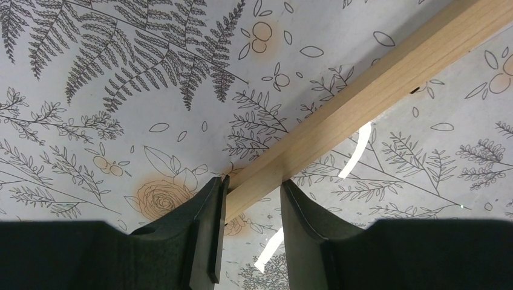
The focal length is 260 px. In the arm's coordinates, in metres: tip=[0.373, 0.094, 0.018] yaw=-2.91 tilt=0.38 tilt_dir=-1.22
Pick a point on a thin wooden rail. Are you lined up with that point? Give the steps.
Thin wooden rail: at (470, 19)
Spot straight below the gripper: (253, 180)
Gap right in the picture ~ 0.083 m
Gap up in the picture ~ 0.083 m
Picture right, in the arm's axes = (cos(yaw), sin(yaw)) = (cos(-2.91), sin(-2.91)) = (-0.973, -0.230)
Picture up, in the arm's axes = (-sin(yaw), cos(yaw)) = (0.230, -0.973)
Move = gap right * picture right + gap up * picture up = 0.083 * (-0.973, -0.230) + 0.083 * (0.230, -0.973) = (-0.062, -0.100) m
New position = tip + move = (0.373, 0.094) + (-0.062, -0.100) = (0.311, -0.006) m
Length of the move = sqrt((-0.062)**2 + (-0.100)**2) = 0.118 m
Lined up (within 0.02 m)? 0.118 >= 0.02, so no
